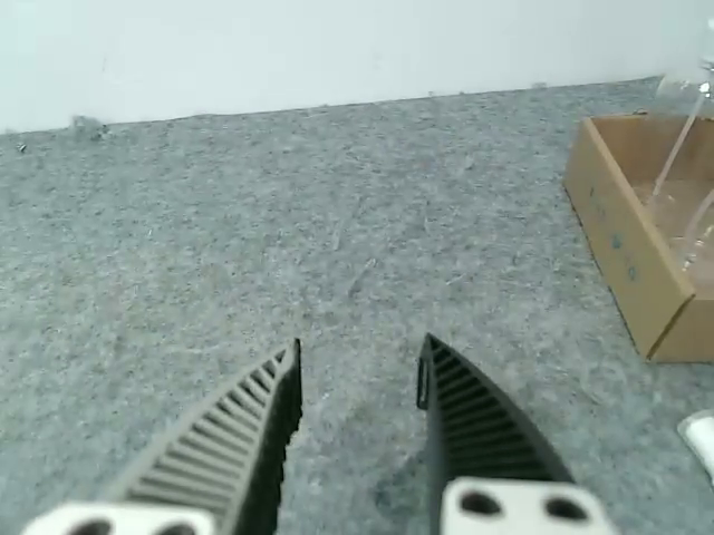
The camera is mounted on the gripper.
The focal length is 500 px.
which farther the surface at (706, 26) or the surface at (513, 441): surface at (706, 26)
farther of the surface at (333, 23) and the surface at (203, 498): surface at (333, 23)
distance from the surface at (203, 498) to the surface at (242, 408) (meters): 0.02
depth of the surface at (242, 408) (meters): 0.10
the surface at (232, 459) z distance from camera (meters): 0.08
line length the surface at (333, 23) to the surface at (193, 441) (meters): 0.38
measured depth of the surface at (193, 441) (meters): 0.09
